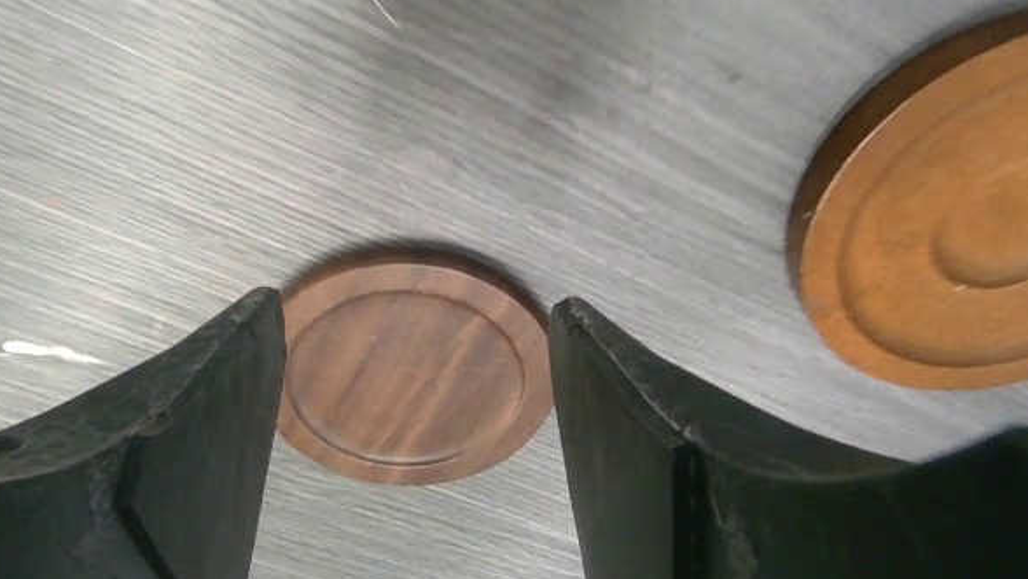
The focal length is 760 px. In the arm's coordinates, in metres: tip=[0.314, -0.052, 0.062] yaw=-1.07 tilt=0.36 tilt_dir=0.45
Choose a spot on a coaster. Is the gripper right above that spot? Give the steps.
Coaster: at (986, 214)
Spot straight below the gripper: (413, 189)
Error right in the picture ~ 0.145 m
Error up in the picture ~ -0.002 m
Picture right, in the arm's axes = (cos(yaw), sin(yaw)) = (cos(-1.07), sin(-1.07)) = (0.480, -0.877)
Picture up, in the arm's axes = (-sin(yaw), cos(yaw)) = (0.877, 0.480)
Move = error right * picture right + error up * picture up = 0.145 * (0.480, -0.877) + (-0.002) * (0.877, 0.480) = (0.068, -0.128) m
Goal = tip + move = (0.314, -0.052) + (0.068, -0.128) = (0.382, -0.180) m
Length of the move = sqrt(0.068**2 + (-0.128)**2) = 0.145 m
Lined up (within 0.02 m)? 0.145 >= 0.02, so no
